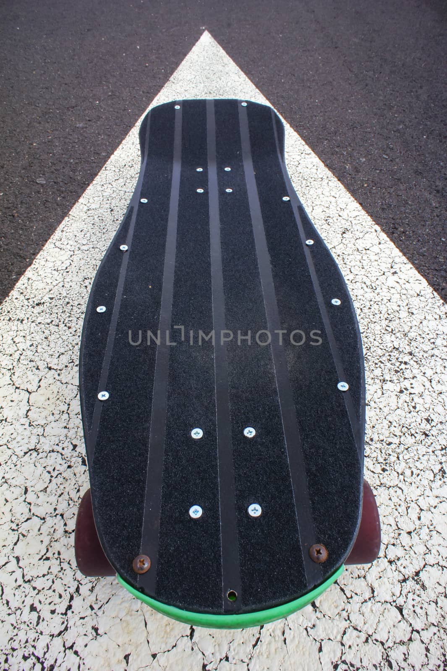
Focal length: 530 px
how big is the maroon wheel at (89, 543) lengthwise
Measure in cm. 7.3 centimeters.
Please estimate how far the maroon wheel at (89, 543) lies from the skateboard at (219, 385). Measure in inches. 6.8 inches.
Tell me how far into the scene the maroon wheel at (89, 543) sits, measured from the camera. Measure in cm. 44.0 centimeters.
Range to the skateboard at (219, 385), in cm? 49.5 centimeters.
